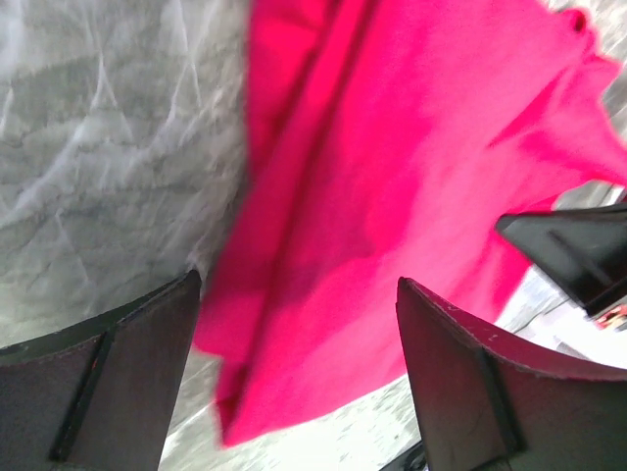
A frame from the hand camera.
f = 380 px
<question>Which is closer to where the photo was taken from, the spot at pixel (266, 206) or the spot at pixel (602, 405)?</question>
<answer>the spot at pixel (602, 405)</answer>
<question>Give the range difference of the spot at pixel (529, 107) relative to the spot at pixel (110, 260). Use millimetres.</question>
<answer>~72 millimeters</answer>
<question>Calculate the distance from the spot at pixel (140, 254) to the spot at pixel (319, 26). Use millimetres.</question>
<answer>~96 millimeters</answer>
<question>Depth to the spot at pixel (140, 254), please. Use millimetres.</question>
<answer>~132 millimeters</answer>
<question>Can you tell how far the spot at pixel (195, 149) is from the camera (millimetres)?</question>
<answer>~125 millimeters</answer>
<question>distance from camera to the spot at pixel (319, 26) (millimetres)?</question>
<answer>~121 millimeters</answer>
<question>Length of the straight line joining the spot at pixel (529, 107) and the spot at pixel (602, 405) (millimetres)?</question>
<answer>~193 millimeters</answer>
